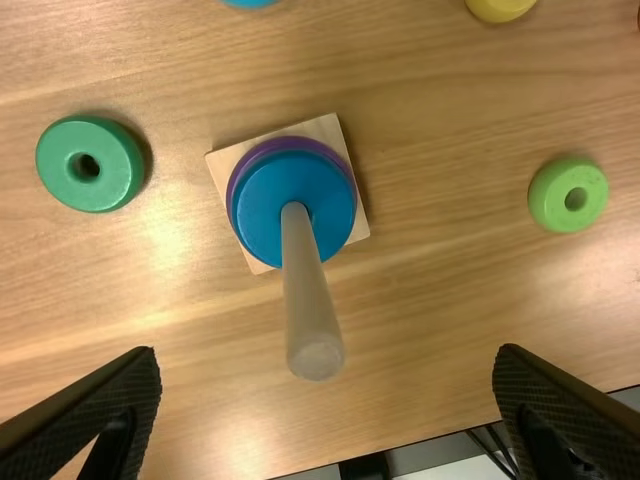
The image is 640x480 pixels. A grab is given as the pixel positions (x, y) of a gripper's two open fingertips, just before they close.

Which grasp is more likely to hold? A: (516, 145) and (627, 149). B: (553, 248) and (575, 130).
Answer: B

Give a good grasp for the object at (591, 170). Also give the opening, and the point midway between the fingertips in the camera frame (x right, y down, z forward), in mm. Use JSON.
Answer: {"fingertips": [[538, 239], [584, 143]], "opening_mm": 74, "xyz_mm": [173, -33, 283]}

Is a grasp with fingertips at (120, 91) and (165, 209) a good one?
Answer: No

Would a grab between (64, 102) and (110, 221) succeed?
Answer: Yes

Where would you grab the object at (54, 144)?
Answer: [[64, 97], [128, 221]]

